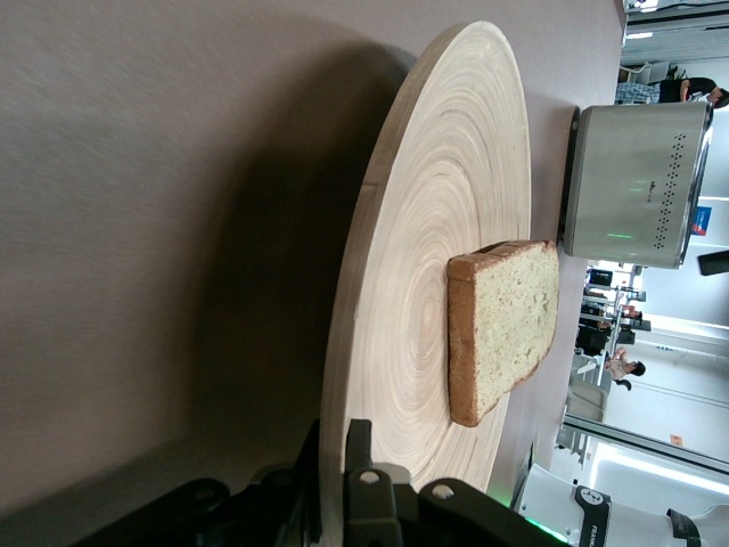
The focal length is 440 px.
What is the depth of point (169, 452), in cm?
13.7
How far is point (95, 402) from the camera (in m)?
0.115
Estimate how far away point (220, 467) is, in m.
0.157
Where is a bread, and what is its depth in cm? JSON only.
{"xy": [505, 284], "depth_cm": 29.7}
